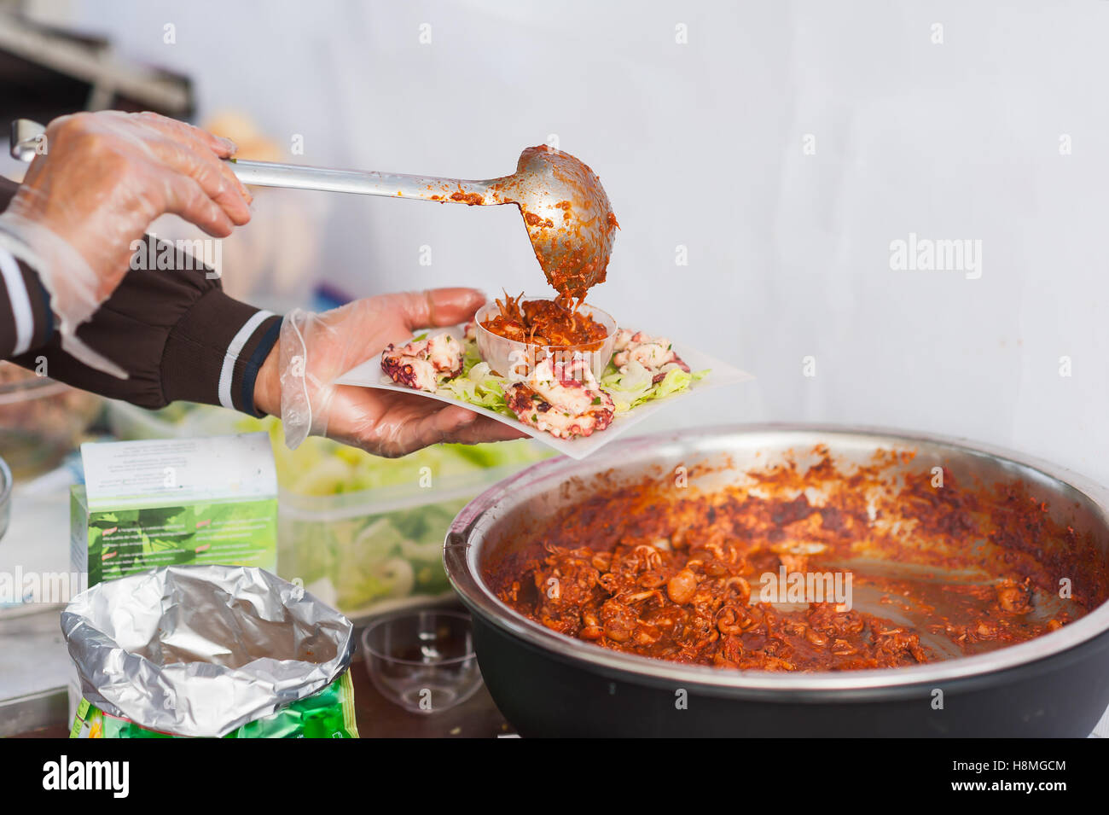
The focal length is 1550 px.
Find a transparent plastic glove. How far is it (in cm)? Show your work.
Position in the image: (368, 406)
Opposite edges: (259, 373), (524, 434)
Apparent size = √((524 - 259)² + (434 - 373)²) = 272 px
Physical size ≈ 14.4 cm
Distance from the camera = focal length × physical size / apparent size = 1550 × 14.4 / 272 = 82.1 cm
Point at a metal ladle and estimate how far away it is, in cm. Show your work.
Position in the image: (535, 189)
Opposite edges: (11, 128), (614, 225)
Apparent size = √((614 - 11)² + (225 - 128)²) = 611 px
Physical size ≈ 29.7 cm
Distance from the camera = focal length × physical size / apparent size = 1550 × 29.7 / 611 = 75.3 cm
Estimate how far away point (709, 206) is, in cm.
96.6
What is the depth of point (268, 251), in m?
0.975
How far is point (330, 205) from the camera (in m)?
0.984
